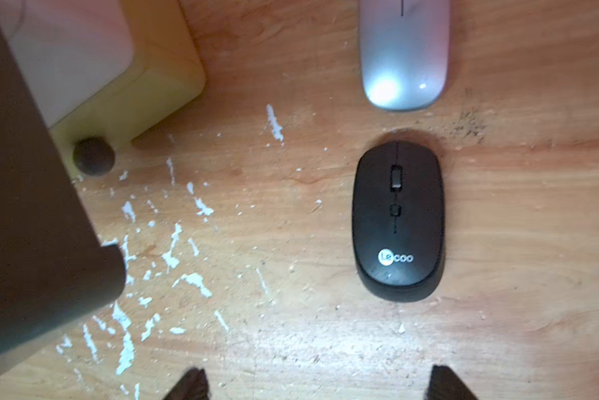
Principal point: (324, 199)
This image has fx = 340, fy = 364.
What are the coordinates, in mm, of the black mouse in a camera-centered frame with axes x forward, y left, z up? (214, -49, 0)
